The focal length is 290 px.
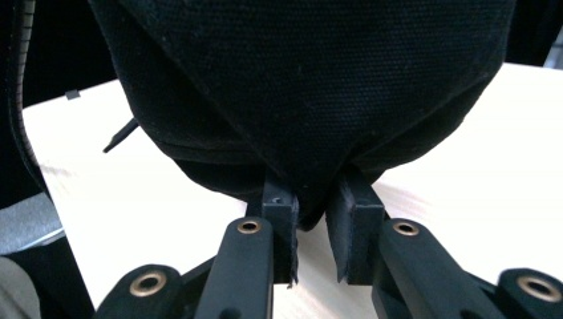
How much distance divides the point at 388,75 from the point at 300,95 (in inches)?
0.79

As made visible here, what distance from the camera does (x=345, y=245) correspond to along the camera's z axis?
3.03 inches

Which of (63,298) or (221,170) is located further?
(63,298)

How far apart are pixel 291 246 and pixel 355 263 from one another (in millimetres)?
18

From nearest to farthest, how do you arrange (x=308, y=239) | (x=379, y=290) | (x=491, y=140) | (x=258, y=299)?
(x=258, y=299), (x=379, y=290), (x=308, y=239), (x=491, y=140)

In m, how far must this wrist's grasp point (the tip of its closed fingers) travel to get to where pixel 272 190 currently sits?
0.034

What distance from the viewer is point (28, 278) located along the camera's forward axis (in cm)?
30.4

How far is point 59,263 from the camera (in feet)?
1.083

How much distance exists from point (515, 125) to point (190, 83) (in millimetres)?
363

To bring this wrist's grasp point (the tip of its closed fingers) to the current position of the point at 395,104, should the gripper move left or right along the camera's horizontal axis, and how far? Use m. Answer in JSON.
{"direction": "right", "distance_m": 0.018}

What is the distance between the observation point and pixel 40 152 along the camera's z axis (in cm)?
37.9

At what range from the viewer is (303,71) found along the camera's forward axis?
2.40 inches

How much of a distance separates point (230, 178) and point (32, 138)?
1.496 feet

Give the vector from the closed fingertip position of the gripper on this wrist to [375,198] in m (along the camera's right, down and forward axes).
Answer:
(0.016, 0.004, -0.038)

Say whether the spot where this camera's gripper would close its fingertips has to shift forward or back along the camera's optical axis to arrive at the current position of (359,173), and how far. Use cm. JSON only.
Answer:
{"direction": "back", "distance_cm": 2.5}

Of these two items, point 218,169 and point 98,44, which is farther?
point 98,44

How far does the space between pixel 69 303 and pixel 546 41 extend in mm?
2340

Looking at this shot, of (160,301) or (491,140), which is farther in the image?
(491,140)

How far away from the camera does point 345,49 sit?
0.060 m

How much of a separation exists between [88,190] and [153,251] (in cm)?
13.1

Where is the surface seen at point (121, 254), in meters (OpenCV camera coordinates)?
(-0.125, 0.074, 0.224)

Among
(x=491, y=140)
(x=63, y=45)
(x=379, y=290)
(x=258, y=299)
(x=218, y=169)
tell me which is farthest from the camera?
(x=63, y=45)

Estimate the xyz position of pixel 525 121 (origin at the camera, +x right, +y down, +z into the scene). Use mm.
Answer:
(265, -41, 311)

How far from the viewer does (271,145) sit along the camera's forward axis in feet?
0.236

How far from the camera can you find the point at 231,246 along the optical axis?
0.063 m

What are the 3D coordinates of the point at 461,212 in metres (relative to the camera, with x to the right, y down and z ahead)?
(0.139, 0.040, 0.221)

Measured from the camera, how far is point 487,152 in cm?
27.6
